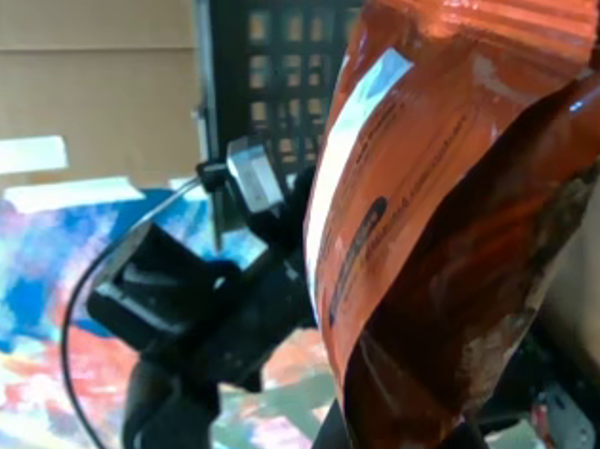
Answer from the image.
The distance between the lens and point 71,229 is 105.2 cm.
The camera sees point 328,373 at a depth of 124.5 cm.
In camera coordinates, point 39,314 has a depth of 110.9 cm.
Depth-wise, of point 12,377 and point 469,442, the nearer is point 469,442.
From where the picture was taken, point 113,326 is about 42.3 cm away.
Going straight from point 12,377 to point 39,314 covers 13.4 cm.
